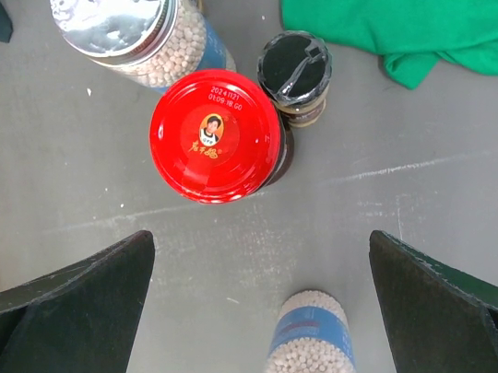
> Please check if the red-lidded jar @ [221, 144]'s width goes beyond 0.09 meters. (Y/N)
N
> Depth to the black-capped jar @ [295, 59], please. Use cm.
19.5 centimeters
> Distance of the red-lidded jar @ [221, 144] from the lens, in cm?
17.4 centimeters
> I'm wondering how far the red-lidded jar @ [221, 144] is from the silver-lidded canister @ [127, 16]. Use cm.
7.1 centimeters
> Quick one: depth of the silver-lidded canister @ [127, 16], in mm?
161 millimeters
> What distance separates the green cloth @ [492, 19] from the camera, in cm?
26.2 centimeters
